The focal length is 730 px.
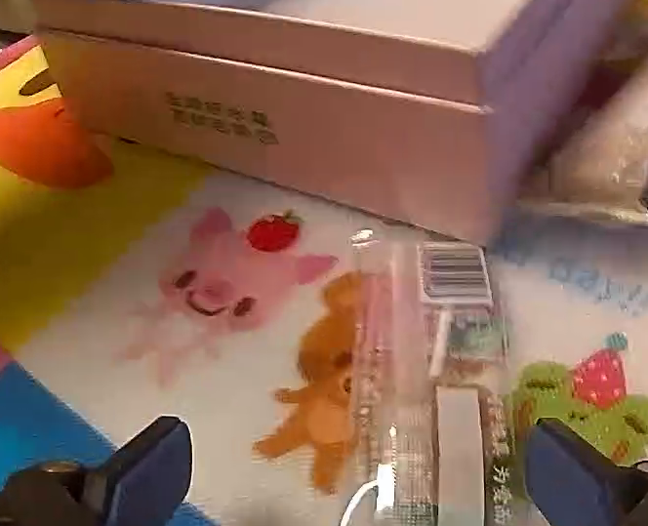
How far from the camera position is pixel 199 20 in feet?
0.71

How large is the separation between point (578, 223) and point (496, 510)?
0.352 feet

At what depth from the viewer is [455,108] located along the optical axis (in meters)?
0.18

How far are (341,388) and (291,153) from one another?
80 millimetres

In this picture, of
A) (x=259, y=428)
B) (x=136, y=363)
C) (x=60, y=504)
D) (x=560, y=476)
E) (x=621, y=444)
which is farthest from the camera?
(x=136, y=363)

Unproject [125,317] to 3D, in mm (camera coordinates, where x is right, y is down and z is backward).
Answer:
(-65, 18, -233)

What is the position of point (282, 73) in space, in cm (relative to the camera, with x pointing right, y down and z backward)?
(-1.2, -5.5, -20.8)

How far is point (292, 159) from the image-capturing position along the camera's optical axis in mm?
238

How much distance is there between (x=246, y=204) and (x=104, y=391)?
8.7cm

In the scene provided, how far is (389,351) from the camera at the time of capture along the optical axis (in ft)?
0.64

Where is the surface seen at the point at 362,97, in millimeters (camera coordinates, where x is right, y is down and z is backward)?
(10, -46, -198)

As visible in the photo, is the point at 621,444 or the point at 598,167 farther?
the point at 598,167

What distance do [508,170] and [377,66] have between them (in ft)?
0.16

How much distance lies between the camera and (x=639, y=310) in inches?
7.88

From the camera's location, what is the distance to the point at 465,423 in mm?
171

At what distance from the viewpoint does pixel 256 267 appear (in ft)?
0.78

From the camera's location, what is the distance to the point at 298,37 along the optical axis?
0.20m

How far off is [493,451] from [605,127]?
0.356ft

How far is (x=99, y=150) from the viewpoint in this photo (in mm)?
303

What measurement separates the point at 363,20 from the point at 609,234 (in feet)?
0.57

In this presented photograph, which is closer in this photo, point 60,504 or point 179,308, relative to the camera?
point 60,504

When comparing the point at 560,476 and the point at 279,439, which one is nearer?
the point at 560,476

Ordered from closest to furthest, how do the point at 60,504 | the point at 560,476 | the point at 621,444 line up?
the point at 60,504, the point at 560,476, the point at 621,444
